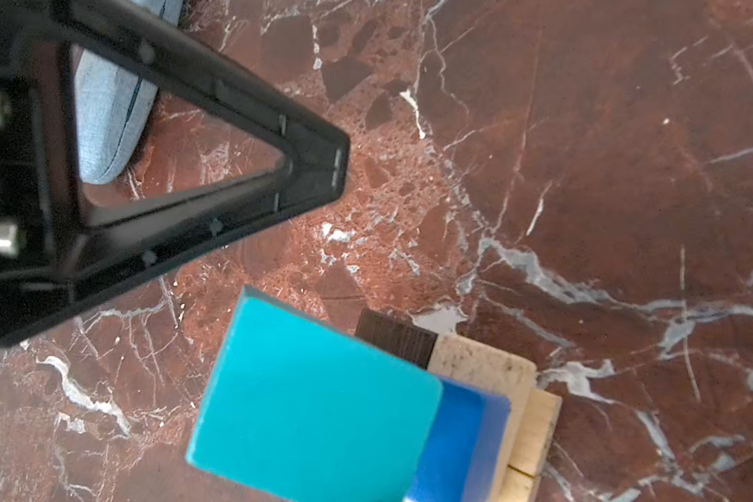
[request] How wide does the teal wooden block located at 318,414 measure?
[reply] That'd be about 4.1 cm.
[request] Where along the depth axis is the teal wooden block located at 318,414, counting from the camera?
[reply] That's 8.5 cm.
